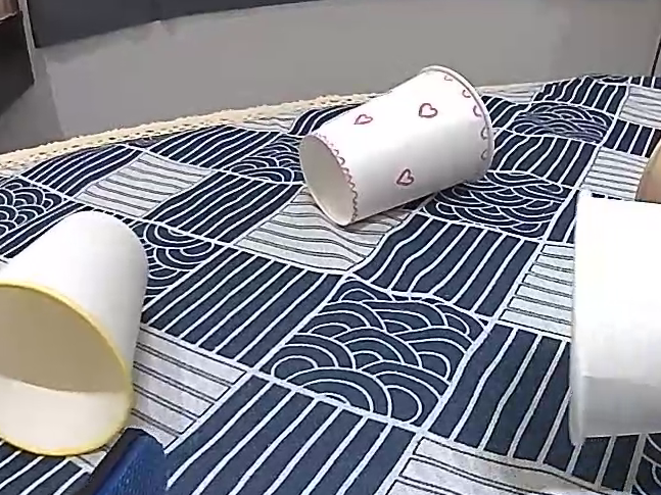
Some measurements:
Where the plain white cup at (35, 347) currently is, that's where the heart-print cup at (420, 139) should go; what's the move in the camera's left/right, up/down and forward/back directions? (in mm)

138 left, 94 down and 132 back

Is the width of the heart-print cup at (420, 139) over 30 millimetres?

yes

